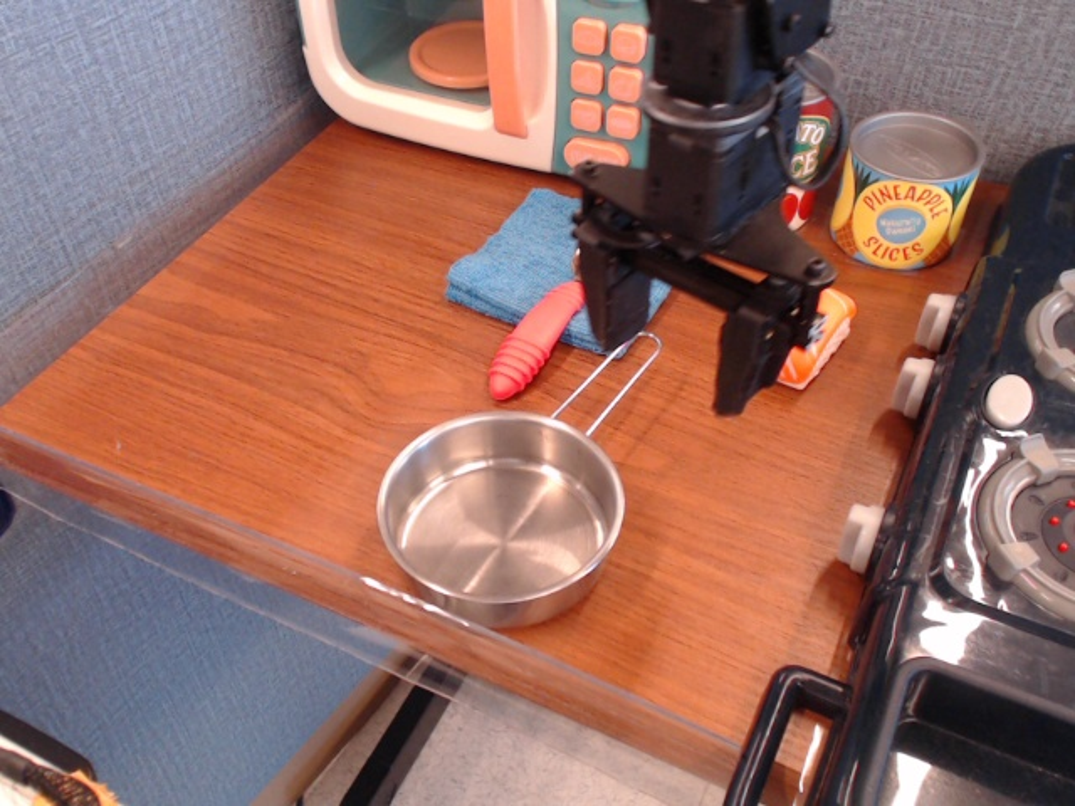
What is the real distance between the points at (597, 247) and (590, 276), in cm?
1.4
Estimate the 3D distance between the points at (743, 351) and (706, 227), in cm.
4.4
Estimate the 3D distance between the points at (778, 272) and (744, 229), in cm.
2.3
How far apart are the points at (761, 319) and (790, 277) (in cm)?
1.6
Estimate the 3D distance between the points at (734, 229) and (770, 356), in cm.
4.3
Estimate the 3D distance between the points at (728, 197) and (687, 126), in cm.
3.2
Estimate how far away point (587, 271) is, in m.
0.37
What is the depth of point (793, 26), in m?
0.28
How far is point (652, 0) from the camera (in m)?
0.30
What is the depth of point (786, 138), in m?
0.33
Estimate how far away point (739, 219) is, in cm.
32.9
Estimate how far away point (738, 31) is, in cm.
27.5
